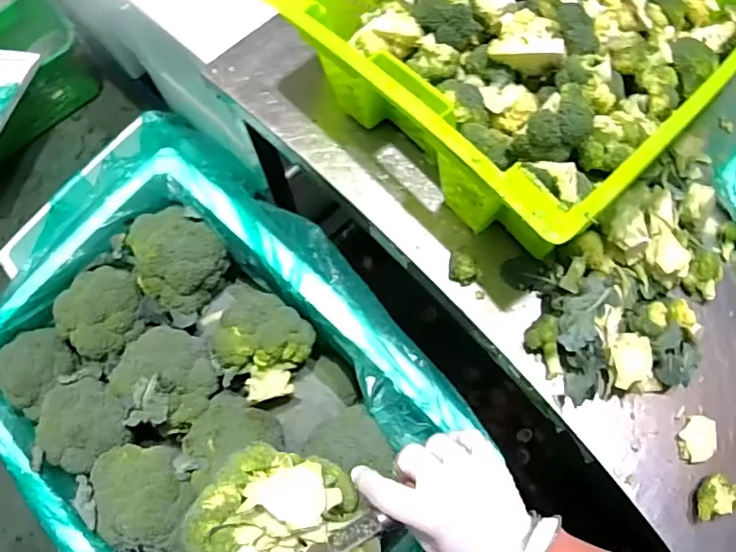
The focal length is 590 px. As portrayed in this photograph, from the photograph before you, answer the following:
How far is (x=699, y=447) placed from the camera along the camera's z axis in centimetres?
54.6

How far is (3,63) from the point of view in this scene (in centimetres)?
145.6

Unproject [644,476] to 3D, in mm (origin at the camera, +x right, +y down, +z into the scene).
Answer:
(301, 196, 550)

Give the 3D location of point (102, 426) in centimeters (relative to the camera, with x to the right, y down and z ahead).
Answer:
(-29.5, 16.9, 60.1)

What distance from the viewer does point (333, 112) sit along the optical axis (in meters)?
0.71

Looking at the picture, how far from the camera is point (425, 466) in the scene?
1.202 ft

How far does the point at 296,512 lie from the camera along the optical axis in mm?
348

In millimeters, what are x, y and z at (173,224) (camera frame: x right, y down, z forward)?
(-230, -64, 681)

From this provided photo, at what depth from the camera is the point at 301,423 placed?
67.5 centimetres

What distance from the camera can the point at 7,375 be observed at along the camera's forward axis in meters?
0.63

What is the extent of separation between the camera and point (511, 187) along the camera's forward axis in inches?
18.68

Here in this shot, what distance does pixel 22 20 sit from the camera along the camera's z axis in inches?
71.49

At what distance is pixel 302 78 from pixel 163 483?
519 millimetres
